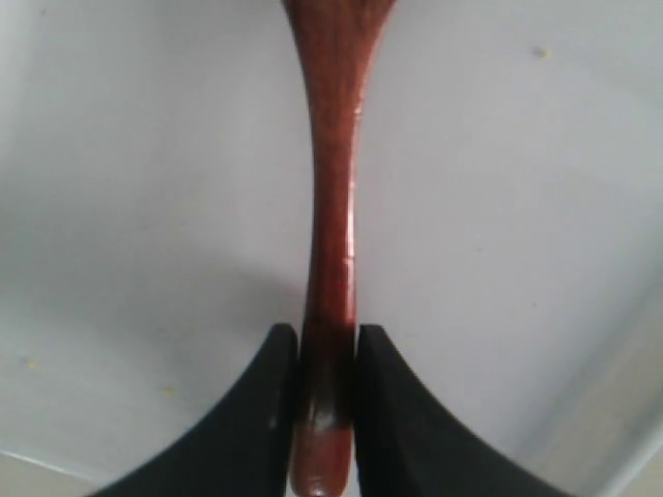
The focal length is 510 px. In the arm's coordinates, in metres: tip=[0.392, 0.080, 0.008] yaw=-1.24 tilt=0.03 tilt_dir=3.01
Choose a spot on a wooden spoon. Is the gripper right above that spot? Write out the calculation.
Wooden spoon: at (337, 31)
Where the gripper would land: (327, 362)
Gap right in the picture ≈ 0.001 m
Gap up in the picture ≈ 0.073 m
Picture right, in the arm's axes = (cos(yaw), sin(yaw)) = (cos(-1.24), sin(-1.24)) = (0.325, -0.946)
Picture up, in the arm's axes = (-sin(yaw), cos(yaw)) = (0.946, 0.325)
Move = gap right · picture right + gap up · picture up = 0.001 · (0.325, -0.946) + 0.073 · (0.946, 0.325) = (0.069, 0.023) m
Target = tip + move = (0.392, 0.080) + (0.069, 0.023) = (0.461, 0.103) m
Length of the move = √(0.069² + 0.023²) = 0.073 m
Lined up (within 0.02 m)? 0.073 ≥ 0.02, so no
